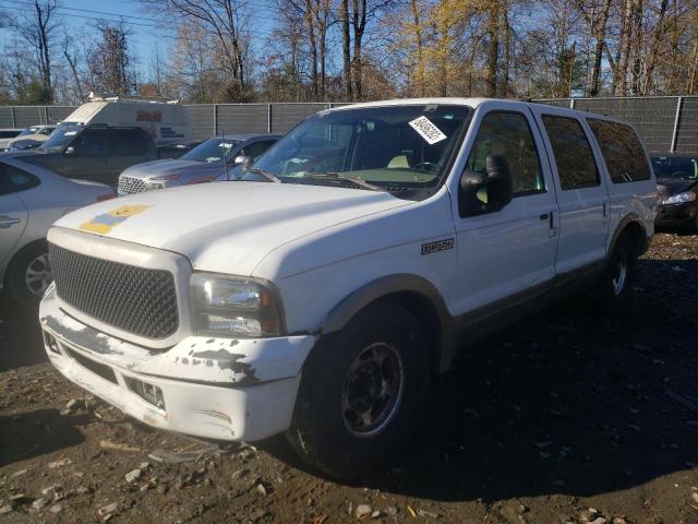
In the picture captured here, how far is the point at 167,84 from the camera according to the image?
40.9 m

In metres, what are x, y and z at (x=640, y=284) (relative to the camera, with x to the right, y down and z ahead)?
(3.56, 0.27, 7.08)

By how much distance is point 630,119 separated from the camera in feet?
55.5

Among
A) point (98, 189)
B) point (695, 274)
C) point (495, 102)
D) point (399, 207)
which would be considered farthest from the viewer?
point (695, 274)

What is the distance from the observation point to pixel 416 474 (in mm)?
3082

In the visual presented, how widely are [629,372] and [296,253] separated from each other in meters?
3.22

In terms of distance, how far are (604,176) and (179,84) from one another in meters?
37.3

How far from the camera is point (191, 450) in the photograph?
329 centimetres

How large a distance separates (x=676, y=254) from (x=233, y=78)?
96.2 feet

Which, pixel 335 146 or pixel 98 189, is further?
pixel 98 189

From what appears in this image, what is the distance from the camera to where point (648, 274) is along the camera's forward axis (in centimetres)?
759

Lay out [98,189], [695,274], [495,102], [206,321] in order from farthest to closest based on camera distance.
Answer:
[695,274] > [98,189] > [495,102] > [206,321]

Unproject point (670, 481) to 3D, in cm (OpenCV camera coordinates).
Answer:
(170, 116, 307)

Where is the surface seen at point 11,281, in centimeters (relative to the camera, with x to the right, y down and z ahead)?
(-308, 17, 530)

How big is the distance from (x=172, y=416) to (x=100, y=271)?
0.85 m

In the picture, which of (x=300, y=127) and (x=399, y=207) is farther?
(x=300, y=127)

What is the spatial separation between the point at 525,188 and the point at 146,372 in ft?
8.93

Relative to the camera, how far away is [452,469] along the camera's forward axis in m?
3.12

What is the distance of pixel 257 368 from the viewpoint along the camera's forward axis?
7.76ft

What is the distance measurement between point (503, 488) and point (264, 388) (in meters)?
1.43

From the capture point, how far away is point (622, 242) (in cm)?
559

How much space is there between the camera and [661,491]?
2.98 m

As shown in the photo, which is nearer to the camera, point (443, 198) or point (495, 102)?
point (443, 198)
